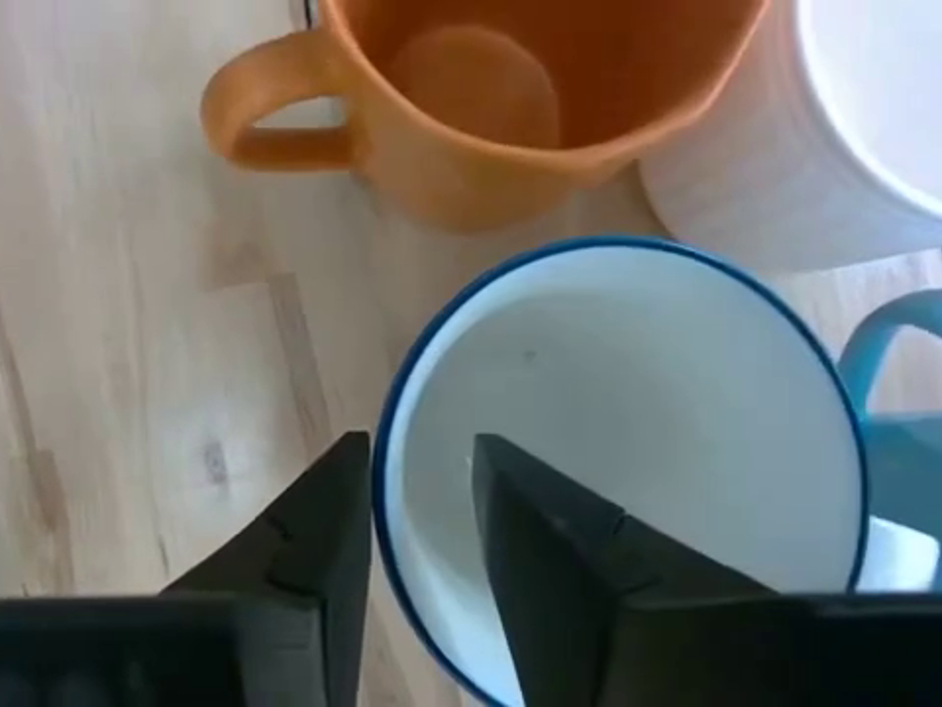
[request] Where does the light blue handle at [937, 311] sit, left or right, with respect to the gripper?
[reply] right
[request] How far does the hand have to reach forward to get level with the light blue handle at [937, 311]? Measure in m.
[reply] 0.039
